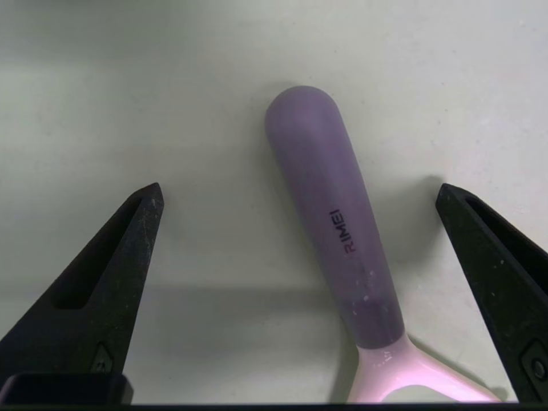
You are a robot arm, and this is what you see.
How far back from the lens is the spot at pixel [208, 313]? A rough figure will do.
~13 centimeters

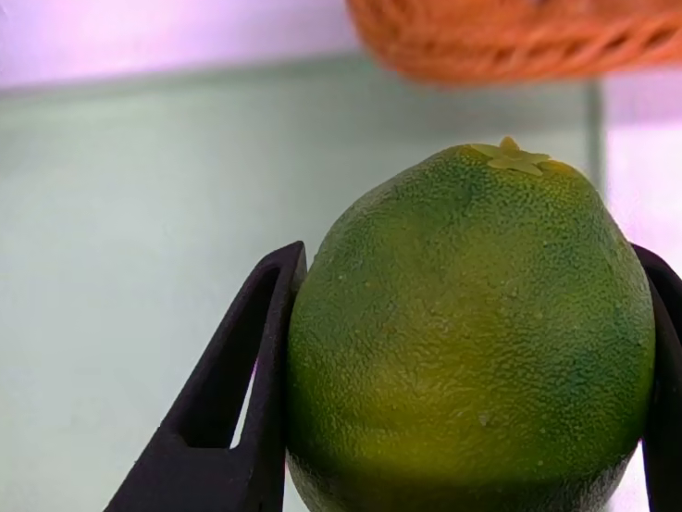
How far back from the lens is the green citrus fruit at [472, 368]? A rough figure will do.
~8 centimeters

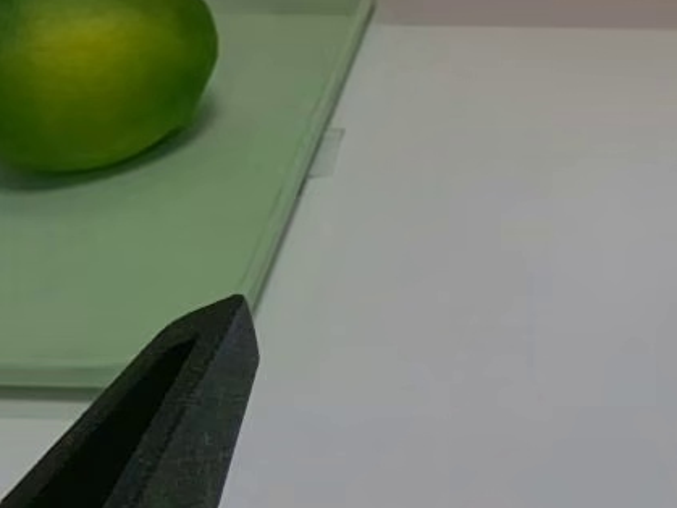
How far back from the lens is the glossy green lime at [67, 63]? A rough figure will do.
~33 centimeters

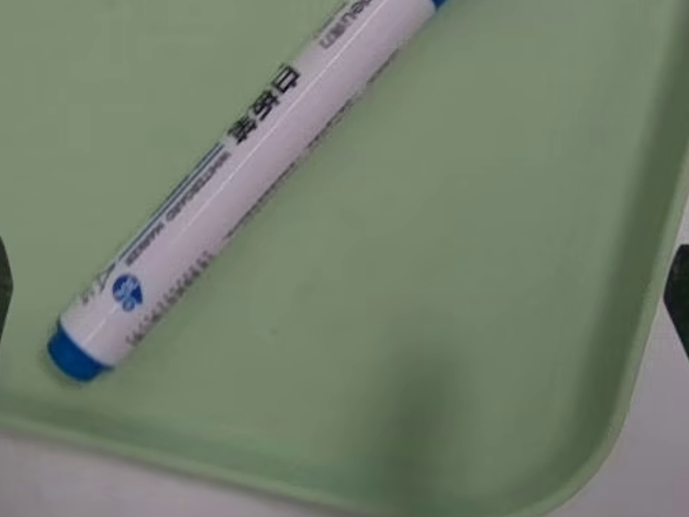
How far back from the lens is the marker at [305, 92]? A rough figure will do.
~18 centimeters

